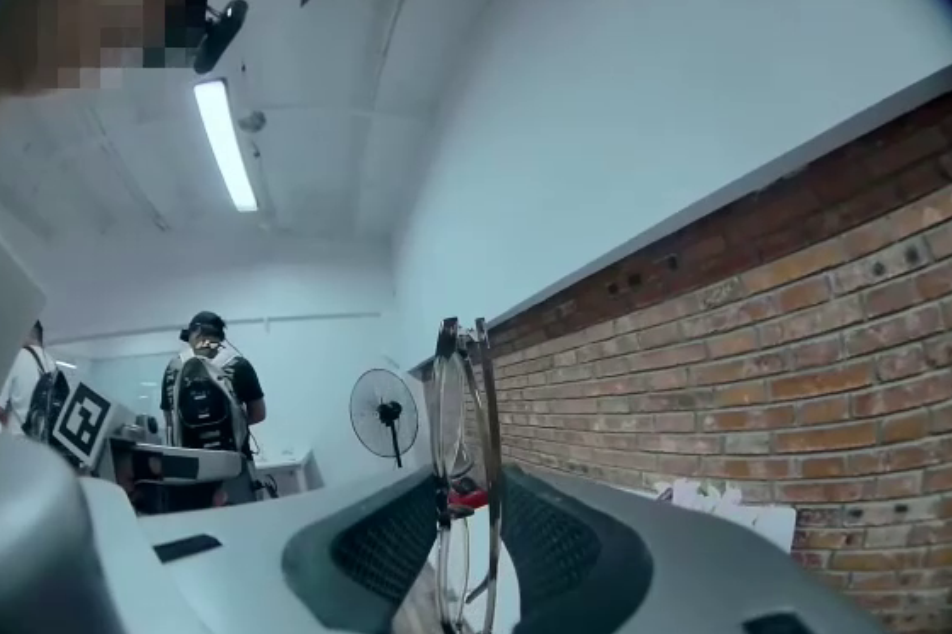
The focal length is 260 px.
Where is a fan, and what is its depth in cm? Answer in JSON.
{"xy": [381, 424], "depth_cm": 225.9}
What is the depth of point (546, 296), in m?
0.87
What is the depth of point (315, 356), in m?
2.32
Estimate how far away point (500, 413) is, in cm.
131.4
